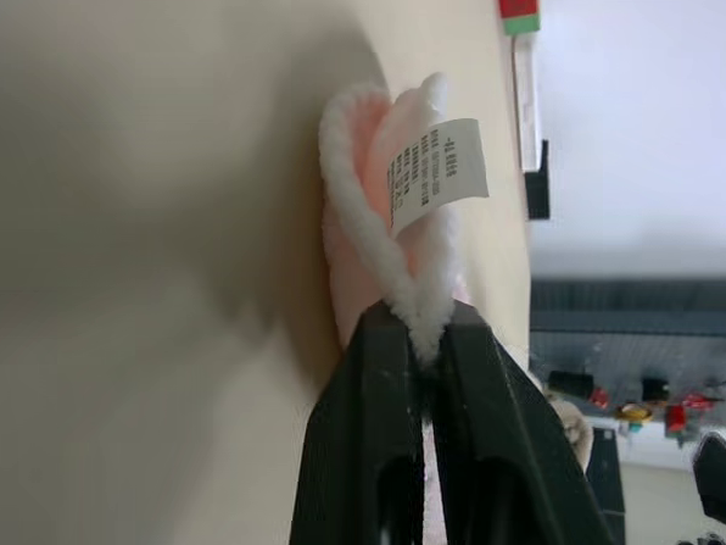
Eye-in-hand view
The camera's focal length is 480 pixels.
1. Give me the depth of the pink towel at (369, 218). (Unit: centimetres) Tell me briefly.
The pink towel at (369, 218) sits 9.3 cm from the camera.
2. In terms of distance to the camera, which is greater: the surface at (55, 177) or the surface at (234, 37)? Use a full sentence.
Measured from the camera, the farther of the surface at (55, 177) and the surface at (234, 37) is the surface at (234, 37).
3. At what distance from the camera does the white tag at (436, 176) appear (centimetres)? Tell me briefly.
The white tag at (436, 176) sits 9.7 cm from the camera.
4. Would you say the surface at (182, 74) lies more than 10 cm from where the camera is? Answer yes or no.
No.
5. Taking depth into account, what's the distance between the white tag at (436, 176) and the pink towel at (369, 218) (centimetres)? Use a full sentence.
As the crow flies, the white tag at (436, 176) to the pink towel at (369, 218) is 1.7 cm.
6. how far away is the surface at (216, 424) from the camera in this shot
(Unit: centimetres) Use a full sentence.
The z-distance from the camera to the surface at (216, 424) is 8.3 cm.
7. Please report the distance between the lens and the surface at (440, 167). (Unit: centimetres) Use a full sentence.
Relative to the camera, the surface at (440, 167) sits at a depth of 9.8 cm.
